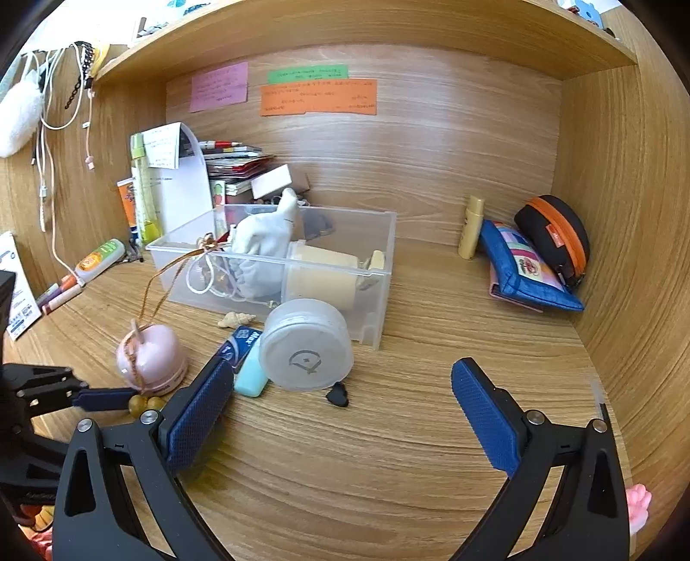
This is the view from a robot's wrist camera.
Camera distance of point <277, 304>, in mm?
I'd say 235 millimeters.
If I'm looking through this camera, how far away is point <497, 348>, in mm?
Looks like 230 millimeters.
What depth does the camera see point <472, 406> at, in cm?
8.3 centimeters from the camera.
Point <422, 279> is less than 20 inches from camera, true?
yes
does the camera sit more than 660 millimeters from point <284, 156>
no
